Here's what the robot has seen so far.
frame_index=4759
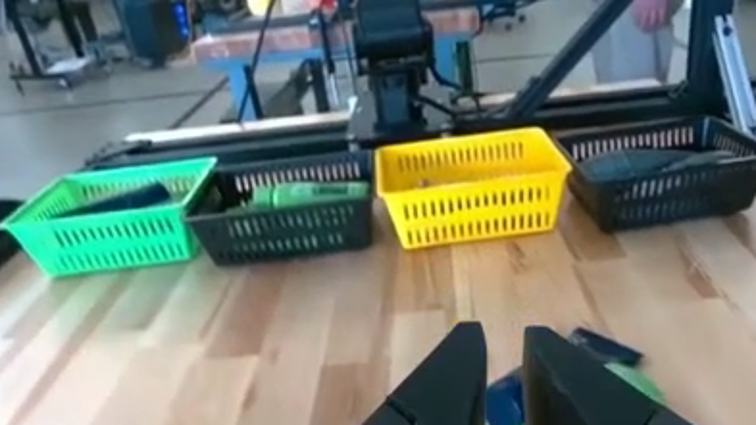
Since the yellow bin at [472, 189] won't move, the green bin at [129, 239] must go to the right in the image to meet it.
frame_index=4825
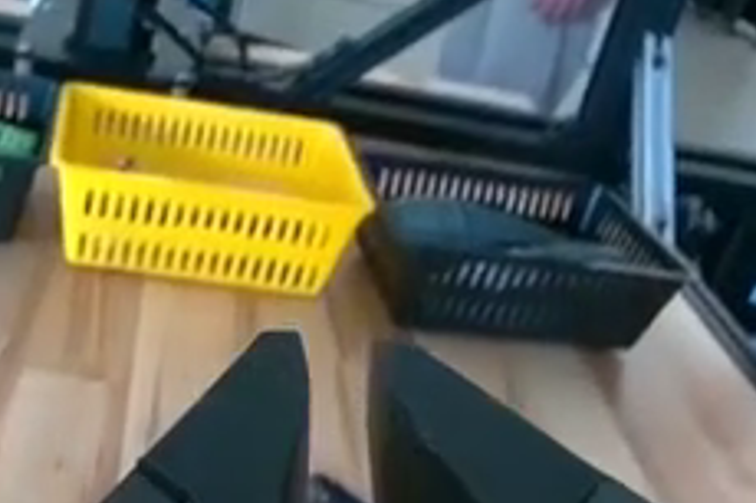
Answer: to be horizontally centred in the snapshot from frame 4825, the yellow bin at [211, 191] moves right.
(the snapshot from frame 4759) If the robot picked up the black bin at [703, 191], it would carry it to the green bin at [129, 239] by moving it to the left in the frame.
